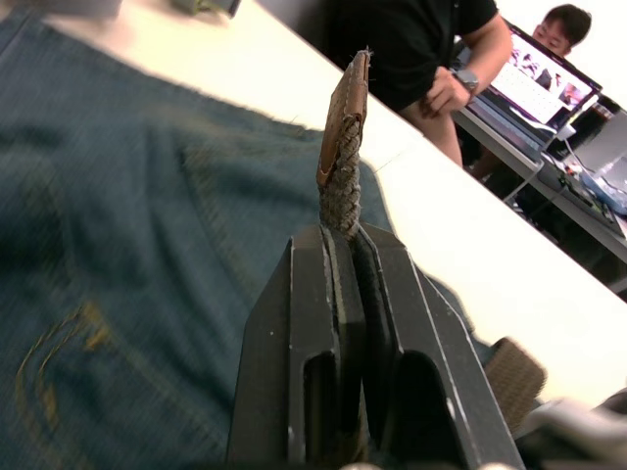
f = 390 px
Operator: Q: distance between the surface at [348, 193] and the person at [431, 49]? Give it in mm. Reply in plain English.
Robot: Somewhere around 961 millimetres.
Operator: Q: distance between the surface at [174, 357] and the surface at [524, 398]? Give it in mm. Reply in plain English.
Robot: Somewhere around 192 millimetres.
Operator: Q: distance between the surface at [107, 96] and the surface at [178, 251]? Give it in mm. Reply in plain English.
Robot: Somewhere around 142 millimetres.
